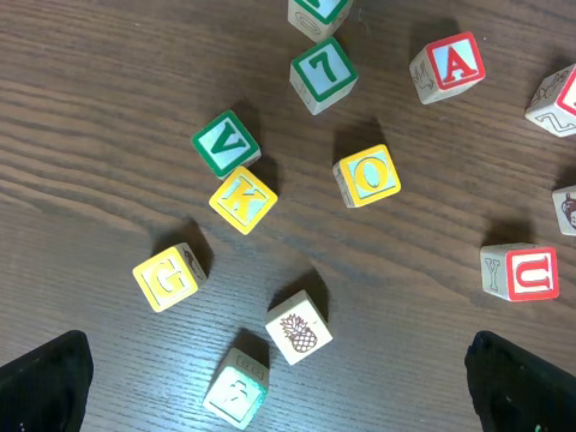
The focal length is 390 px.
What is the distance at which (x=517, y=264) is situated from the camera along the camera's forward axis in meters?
0.232

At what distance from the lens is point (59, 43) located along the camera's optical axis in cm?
25.2

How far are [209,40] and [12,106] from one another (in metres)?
0.139

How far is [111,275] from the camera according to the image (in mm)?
255

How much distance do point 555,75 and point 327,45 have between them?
0.146 metres

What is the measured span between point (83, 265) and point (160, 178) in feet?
0.256

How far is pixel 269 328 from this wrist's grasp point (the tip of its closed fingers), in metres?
0.137

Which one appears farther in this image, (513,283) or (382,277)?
(382,277)

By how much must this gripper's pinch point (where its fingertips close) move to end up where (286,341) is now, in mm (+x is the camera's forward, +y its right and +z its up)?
(134, 3, -40)

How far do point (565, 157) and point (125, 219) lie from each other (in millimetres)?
295

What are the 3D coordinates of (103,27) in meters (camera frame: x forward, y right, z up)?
(0.253, -0.123, 0.126)

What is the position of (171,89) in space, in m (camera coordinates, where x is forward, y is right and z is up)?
(0.255, -0.078, 0.084)

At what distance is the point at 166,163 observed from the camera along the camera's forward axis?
0.255m

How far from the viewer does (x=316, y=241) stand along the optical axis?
0.259 metres

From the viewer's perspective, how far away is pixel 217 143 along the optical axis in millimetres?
227

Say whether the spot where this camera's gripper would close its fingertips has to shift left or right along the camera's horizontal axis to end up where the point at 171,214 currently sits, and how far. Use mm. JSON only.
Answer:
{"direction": "left", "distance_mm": 73}

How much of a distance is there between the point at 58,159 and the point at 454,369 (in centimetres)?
29.9

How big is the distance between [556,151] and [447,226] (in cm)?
8.8

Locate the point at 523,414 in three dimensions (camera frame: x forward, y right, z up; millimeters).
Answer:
(72, 43, -36)

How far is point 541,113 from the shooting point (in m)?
0.247

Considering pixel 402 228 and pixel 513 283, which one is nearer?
pixel 513 283

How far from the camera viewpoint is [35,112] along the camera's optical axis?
0.252 metres

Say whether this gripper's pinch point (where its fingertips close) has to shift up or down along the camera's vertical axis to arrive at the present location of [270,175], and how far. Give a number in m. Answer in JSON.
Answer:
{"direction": "up", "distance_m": 0.060}

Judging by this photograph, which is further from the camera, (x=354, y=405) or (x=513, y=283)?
(x=354, y=405)

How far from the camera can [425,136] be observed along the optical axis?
0.260m
